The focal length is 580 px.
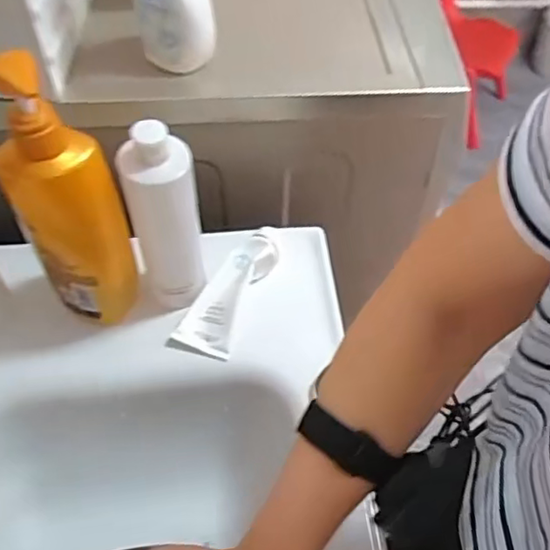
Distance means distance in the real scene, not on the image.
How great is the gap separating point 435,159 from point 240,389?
38.5 centimetres

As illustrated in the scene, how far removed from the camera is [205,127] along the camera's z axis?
2.209ft

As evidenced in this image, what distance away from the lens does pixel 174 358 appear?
23.31 inches

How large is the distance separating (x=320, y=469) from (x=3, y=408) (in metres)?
0.355

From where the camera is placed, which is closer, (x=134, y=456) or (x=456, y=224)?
(x=456, y=224)

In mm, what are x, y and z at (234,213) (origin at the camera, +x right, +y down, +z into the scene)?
(-50, -72, 780)

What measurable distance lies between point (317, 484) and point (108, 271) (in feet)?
0.998

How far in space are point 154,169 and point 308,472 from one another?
10.82 inches

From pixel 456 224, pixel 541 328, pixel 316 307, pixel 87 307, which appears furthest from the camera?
pixel 316 307

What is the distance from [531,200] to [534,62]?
7.680 ft

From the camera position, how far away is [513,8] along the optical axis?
2220mm

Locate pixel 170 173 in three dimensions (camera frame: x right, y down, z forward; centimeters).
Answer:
(-8.4, -7.7, 49.8)

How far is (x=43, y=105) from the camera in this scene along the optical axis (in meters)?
0.449

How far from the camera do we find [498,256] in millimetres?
302

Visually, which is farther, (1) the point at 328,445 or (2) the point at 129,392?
(2) the point at 129,392

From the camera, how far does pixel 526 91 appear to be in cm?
225.8

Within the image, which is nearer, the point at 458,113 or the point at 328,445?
the point at 328,445

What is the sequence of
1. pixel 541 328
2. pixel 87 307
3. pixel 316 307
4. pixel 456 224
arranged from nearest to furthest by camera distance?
1. pixel 541 328
2. pixel 456 224
3. pixel 87 307
4. pixel 316 307

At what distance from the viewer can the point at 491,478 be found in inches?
14.94

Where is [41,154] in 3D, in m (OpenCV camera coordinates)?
(-0.173, -0.085, 0.464)

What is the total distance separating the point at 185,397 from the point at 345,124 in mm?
357

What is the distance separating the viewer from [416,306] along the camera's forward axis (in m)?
0.331

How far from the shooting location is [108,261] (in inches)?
21.63
